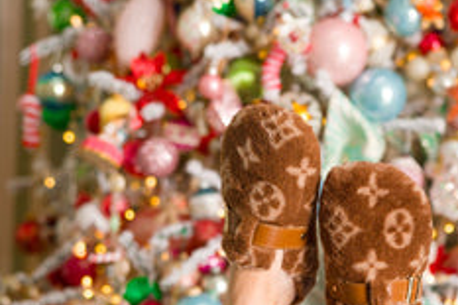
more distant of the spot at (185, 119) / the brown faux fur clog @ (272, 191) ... spot at (185, 119)
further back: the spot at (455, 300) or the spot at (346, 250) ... spot at (455, 300)
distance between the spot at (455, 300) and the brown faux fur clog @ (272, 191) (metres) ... 0.50
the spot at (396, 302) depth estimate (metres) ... 1.59
